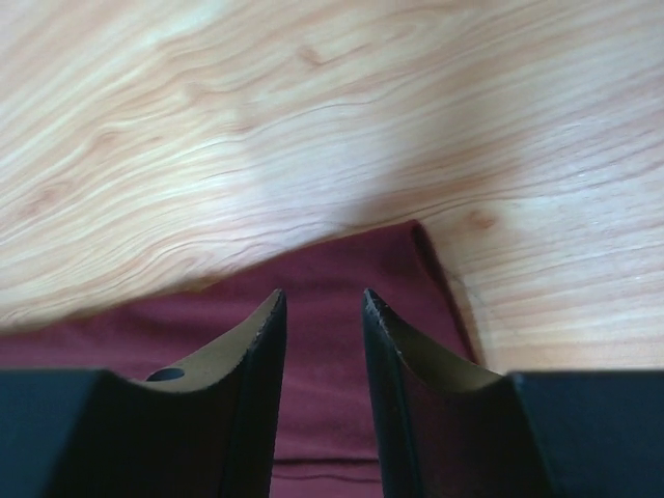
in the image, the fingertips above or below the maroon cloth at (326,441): above
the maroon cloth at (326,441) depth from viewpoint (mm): 214
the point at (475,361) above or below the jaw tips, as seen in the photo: below
